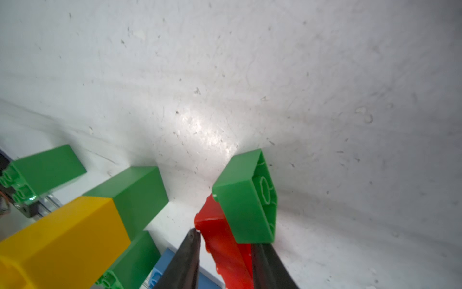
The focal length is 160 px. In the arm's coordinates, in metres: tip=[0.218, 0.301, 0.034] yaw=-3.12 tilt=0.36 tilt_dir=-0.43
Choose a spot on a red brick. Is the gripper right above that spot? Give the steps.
Red brick: at (220, 250)
Spot straight below the gripper: (226, 237)
Offset right in the image ≈ 0.000 m
Offset up in the image ≈ 0.002 m
Image right, in the arm's axes = (cos(yaw), sin(yaw)) = (cos(-3.12), sin(-3.12)) = (-1.000, -0.022)
Image up, in the arm's axes = (-sin(yaw), cos(yaw)) = (0.022, -1.000)
Move = offset right × image right + offset up × image up = 0.000 × (-1.000, -0.022) + 0.002 × (0.022, -1.000) = (0.000, -0.002) m
Target = tip + move = (0.218, 0.301) + (0.000, -0.002) = (0.218, 0.299) m
Length of the move = √(0.000² + (-0.002)²) = 0.002 m
Lined up (within 0.02 m)? 0.002 < 0.02, so yes
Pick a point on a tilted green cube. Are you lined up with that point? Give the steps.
Tilted green cube: at (243, 200)
Spot straight below the gripper: (226, 237)
Offset right in the image ≈ 0.012 m
Offset up in the image ≈ 0.036 m
Image right, in the arm's axes = (cos(yaw), sin(yaw)) = (cos(-3.12), sin(-3.12)) = (-1.000, -0.022)
Image up, in the arm's axes = (-sin(yaw), cos(yaw)) = (0.022, -1.000)
Move = offset right × image right + offset up × image up = 0.012 × (-1.000, -0.022) + 0.036 × (0.022, -1.000) = (-0.011, -0.036) m
Target = tip + move = (0.218, 0.301) + (-0.011, -0.036) = (0.207, 0.265) m
Length of the move = √((-0.011)² + (-0.036)²) = 0.038 m
Lined up (within 0.02 m)? 0.038 ≥ 0.02, so no
